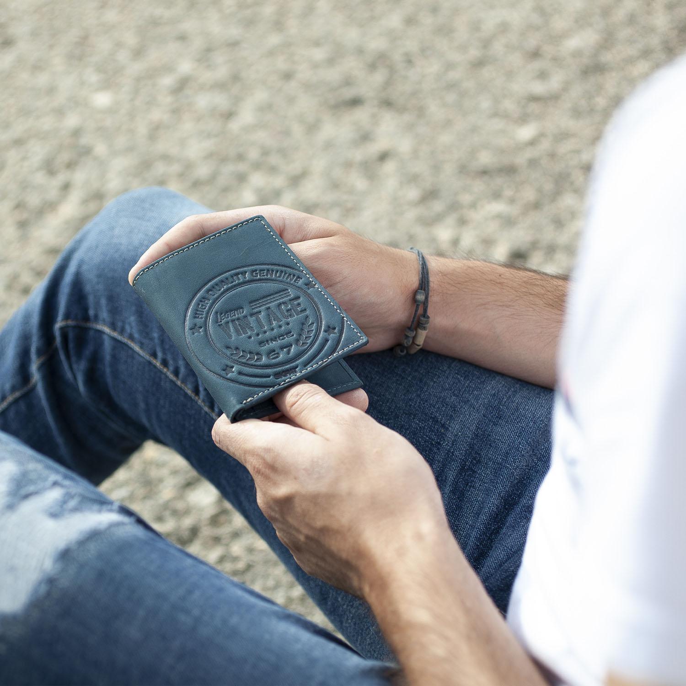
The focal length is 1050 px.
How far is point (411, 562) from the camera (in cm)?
47.2
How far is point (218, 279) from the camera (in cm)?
56.1
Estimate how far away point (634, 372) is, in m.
0.399
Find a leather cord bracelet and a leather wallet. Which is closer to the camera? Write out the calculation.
Leather cord bracelet: pixel (418, 319), depth ≈ 61.5 cm
Leather wallet: pixel (250, 317), depth ≈ 55.6 cm
Depths: 55.6 < 61.5
Closer to the camera: leather wallet
